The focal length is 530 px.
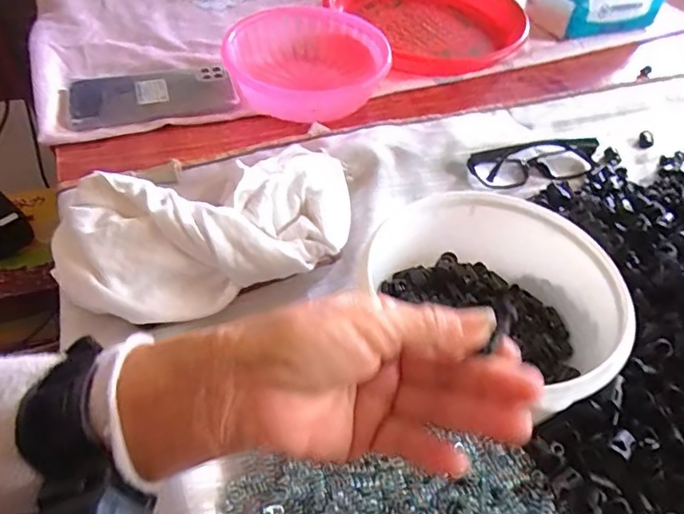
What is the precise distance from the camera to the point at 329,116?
21.94 inches

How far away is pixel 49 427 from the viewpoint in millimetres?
221

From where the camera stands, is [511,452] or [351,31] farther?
[351,31]

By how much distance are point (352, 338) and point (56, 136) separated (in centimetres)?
45.8

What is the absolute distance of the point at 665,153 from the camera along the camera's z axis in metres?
0.55

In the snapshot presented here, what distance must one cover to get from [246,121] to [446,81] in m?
0.25

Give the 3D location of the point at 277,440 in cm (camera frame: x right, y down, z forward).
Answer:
(-2.6, 7.4, 21.5)

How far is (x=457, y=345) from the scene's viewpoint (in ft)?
0.74

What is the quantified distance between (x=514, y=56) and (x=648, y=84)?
16.6 cm

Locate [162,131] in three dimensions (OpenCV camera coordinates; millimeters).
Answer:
(-185, -129, 548)

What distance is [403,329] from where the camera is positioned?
220 millimetres

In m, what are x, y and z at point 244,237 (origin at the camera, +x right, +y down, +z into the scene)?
(-0.068, -0.013, 0.368)

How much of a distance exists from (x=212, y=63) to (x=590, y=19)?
1.621 feet

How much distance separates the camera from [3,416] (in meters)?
0.23

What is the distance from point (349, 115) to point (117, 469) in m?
0.45

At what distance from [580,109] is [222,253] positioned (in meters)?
0.46

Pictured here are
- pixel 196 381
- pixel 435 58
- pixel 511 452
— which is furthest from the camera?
pixel 435 58

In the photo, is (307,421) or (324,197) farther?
(324,197)

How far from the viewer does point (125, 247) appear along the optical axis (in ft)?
1.20

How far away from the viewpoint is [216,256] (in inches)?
14.54

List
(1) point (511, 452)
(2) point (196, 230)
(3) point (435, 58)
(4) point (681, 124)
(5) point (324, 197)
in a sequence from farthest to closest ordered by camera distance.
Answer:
1. (3) point (435, 58)
2. (4) point (681, 124)
3. (5) point (324, 197)
4. (2) point (196, 230)
5. (1) point (511, 452)

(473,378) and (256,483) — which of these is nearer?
(473,378)

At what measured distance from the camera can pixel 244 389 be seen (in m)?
0.21
